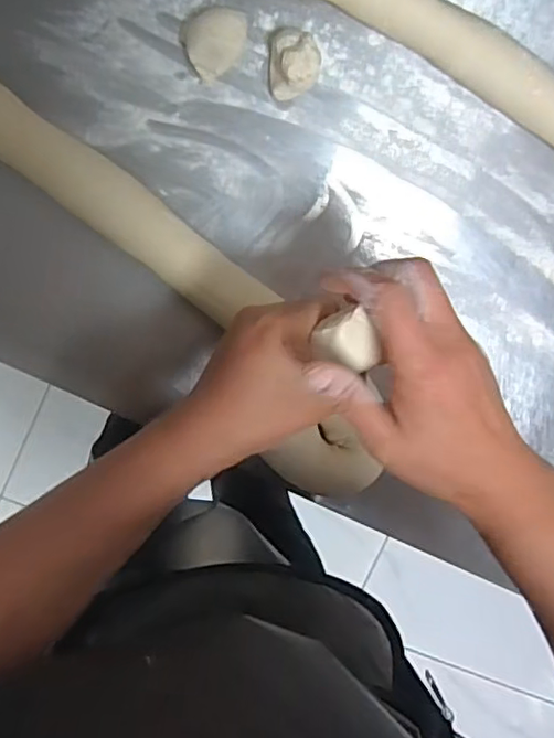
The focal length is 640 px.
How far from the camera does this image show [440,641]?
1.457 metres

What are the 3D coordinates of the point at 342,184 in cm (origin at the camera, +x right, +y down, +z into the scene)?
(5.3, -15.2, 50.2)

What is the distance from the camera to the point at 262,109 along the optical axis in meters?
0.482

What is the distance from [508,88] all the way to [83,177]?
0.334 metres

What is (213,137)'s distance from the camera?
48.5 cm

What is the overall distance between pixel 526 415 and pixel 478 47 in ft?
1.022

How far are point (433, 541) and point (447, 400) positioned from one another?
0.898 feet

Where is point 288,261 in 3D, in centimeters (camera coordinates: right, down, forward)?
(1.0, -9.1, 51.8)

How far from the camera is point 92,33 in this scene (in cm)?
45.7

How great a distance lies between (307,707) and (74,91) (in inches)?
16.93

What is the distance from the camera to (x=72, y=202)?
0.473 m

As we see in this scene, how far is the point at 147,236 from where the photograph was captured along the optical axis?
47.4cm

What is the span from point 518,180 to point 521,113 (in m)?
0.059

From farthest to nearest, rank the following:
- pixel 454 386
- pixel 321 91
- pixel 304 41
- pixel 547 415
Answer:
pixel 547 415, pixel 321 91, pixel 304 41, pixel 454 386

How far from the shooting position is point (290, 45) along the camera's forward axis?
44.0 cm

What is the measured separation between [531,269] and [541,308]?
0.115ft

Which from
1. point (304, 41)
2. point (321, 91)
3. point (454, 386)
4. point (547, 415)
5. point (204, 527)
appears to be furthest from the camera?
point (204, 527)

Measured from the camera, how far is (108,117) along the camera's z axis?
474 millimetres

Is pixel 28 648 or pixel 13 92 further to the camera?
pixel 13 92

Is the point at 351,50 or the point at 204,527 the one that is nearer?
the point at 351,50

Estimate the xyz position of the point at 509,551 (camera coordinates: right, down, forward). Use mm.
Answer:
(121, 92, 348)

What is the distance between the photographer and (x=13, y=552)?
0.355 metres
